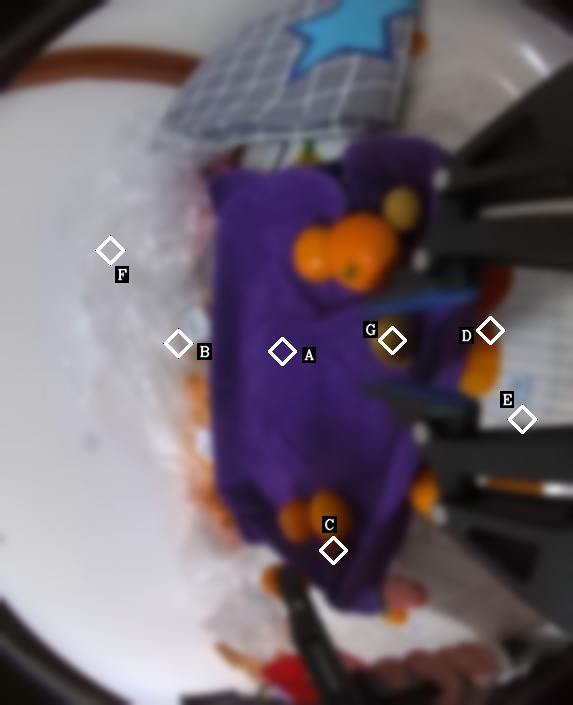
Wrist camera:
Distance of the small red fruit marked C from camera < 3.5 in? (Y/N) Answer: N
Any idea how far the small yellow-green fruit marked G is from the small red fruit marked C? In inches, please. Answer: 7.2
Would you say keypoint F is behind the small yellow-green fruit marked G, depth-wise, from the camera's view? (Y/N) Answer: Y
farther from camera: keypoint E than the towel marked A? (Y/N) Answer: N
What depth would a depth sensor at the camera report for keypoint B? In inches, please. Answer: 11.9
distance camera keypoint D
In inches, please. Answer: 4.4
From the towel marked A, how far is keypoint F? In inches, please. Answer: 8.5
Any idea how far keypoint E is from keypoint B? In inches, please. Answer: 13.0
